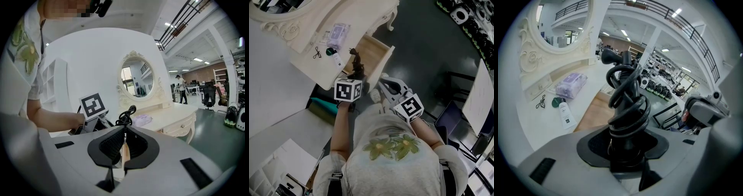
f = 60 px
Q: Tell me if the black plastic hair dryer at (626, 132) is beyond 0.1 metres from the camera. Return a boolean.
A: false
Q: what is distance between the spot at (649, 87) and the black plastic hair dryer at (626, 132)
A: 2.35 metres
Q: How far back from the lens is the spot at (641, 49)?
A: 3.68 metres
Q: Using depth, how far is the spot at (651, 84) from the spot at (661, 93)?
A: 0.63 metres
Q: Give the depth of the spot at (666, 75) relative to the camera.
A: 2.25 metres
